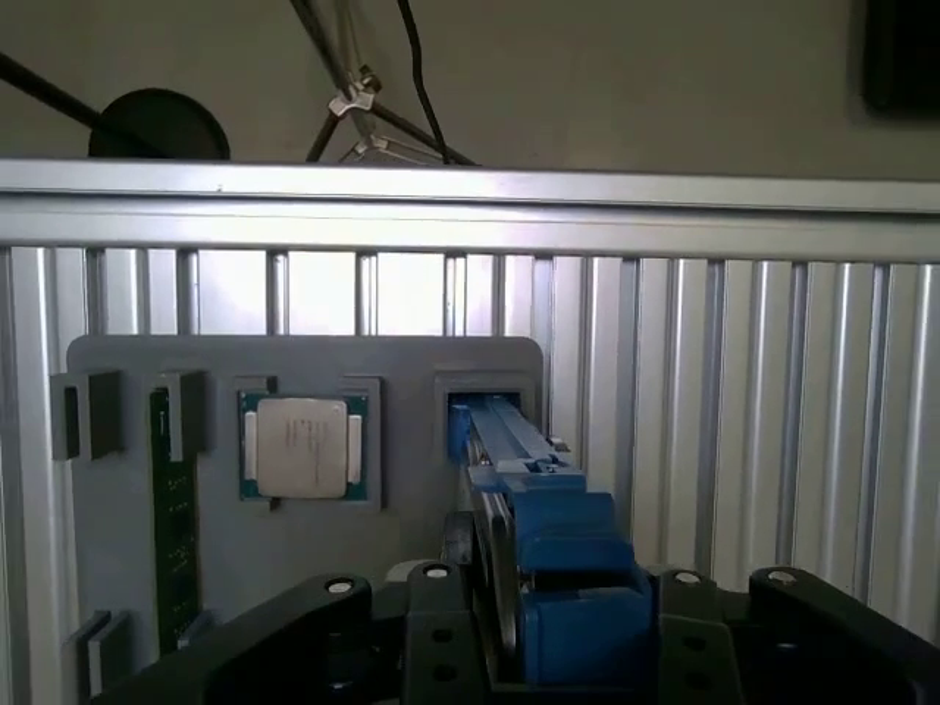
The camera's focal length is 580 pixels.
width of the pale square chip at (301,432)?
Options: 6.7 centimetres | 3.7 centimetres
3.7 centimetres
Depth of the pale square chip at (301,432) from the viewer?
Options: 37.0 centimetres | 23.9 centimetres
23.9 centimetres
